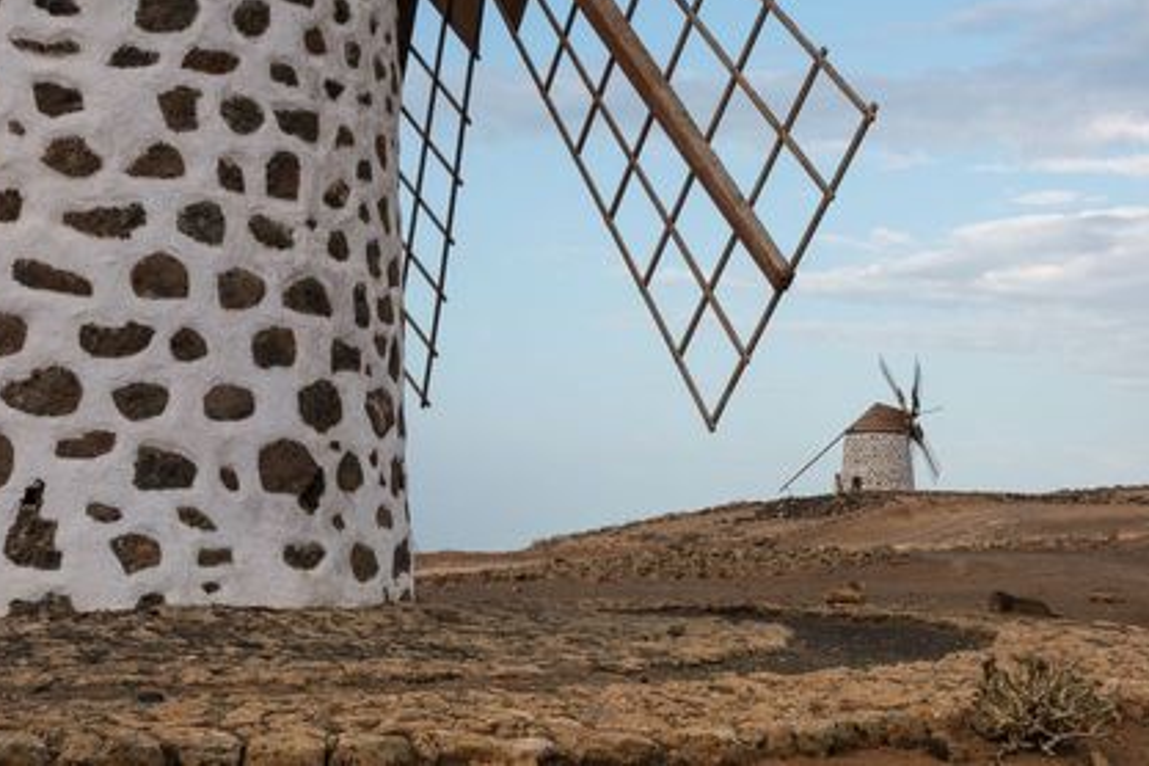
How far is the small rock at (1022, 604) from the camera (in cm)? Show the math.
Edges: (988, 600), (1056, 614)
Actual span ≈ 40.7 cm
Apparent span = √((1056 - 988)² + (614 - 600)²) = 69 px
Focal length ≈ 1770 px
Depth = focal length · actual span / apparent span = 1770 · 40.7 / 69 = 1044.0 cm
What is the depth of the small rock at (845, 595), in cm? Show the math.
Edges: (825, 598), (865, 595)
Actual span ≈ 24.7 cm
Apparent span = √((865 - 825)² + (598 - 595)²) = 40 px
Depth = focal length · actual span / apparent span = 1770 · 24.7 / 40 = 1093.0 cm
